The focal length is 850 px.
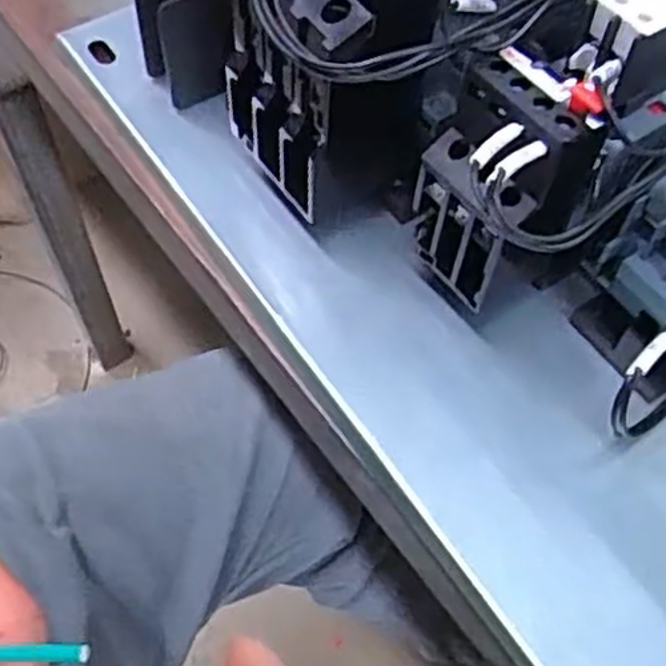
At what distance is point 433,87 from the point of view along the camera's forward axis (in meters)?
0.333

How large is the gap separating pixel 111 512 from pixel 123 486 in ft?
0.047

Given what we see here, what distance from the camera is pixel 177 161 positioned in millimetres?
387

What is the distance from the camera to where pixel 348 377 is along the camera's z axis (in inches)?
13.24

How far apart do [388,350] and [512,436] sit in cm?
5.8

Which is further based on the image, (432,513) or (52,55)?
(52,55)

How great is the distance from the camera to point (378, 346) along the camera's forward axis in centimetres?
34.3

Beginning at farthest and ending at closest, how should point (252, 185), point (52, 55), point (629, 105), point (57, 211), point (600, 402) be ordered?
point (57, 211) > point (52, 55) > point (252, 185) > point (600, 402) > point (629, 105)

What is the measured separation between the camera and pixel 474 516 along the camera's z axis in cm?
30.8

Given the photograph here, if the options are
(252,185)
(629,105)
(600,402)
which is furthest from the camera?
(252,185)

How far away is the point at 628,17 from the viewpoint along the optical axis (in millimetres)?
279

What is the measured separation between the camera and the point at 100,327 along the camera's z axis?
946mm

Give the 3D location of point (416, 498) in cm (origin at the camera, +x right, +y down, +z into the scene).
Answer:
(3.0, 6.0, 31.3)

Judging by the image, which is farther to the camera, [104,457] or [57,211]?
[57,211]

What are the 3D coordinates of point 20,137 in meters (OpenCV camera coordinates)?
(-0.262, -0.163, 0.708)

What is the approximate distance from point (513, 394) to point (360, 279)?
79 mm

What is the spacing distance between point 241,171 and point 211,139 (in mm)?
24

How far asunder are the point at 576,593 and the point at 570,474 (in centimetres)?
4.4

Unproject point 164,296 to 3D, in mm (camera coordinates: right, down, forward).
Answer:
(-207, -45, 1045)

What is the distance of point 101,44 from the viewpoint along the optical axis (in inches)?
16.76

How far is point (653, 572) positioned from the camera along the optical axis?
0.996 ft

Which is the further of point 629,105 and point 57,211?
point 57,211

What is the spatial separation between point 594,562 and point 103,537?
0.856 feet
